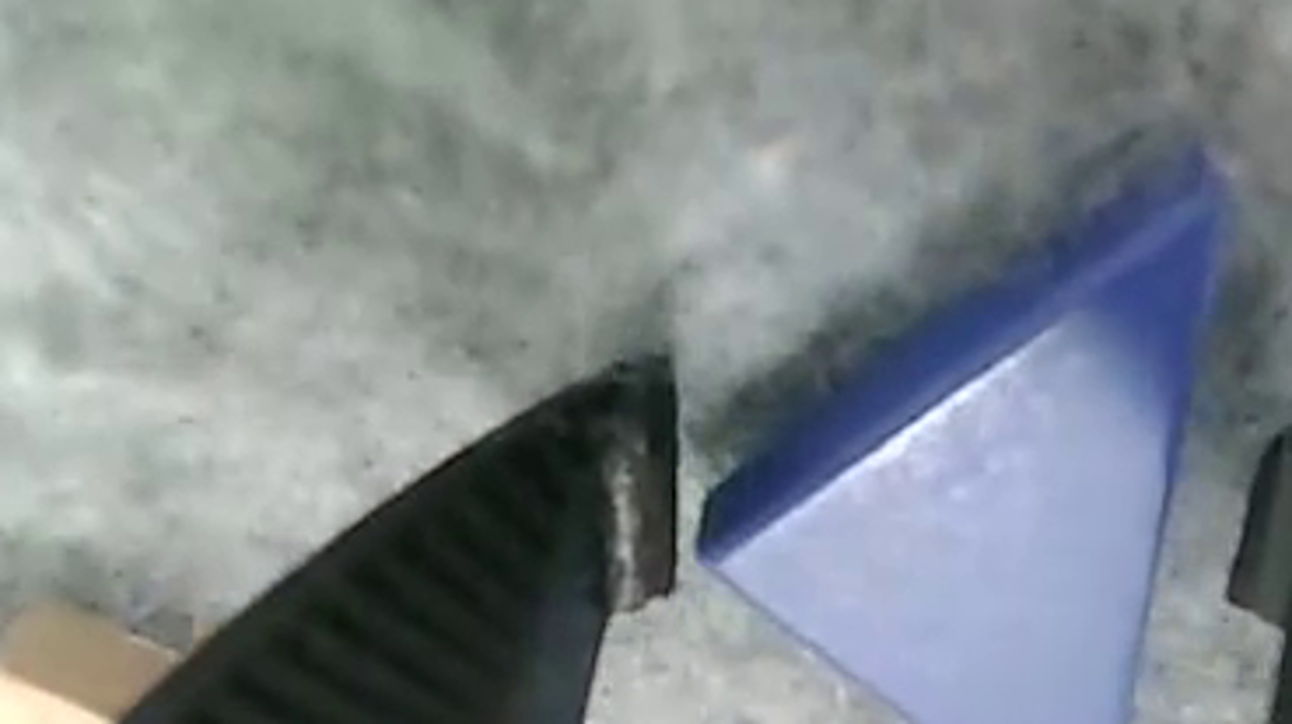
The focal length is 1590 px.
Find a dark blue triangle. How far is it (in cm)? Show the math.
Location: (1017, 585)
Opposite edges: (779, 431), (1168, 507)
Size in pixels = √((1168 − 779)² + (507 − 431)²) = 396 px
Physical size ≈ 2.9 cm
Distance = focal length × physical size / size in pixels = 1590 × 2.9 / 396 = 11.6 cm
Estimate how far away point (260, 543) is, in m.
0.13
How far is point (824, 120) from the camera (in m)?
0.11
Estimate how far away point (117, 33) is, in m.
0.11
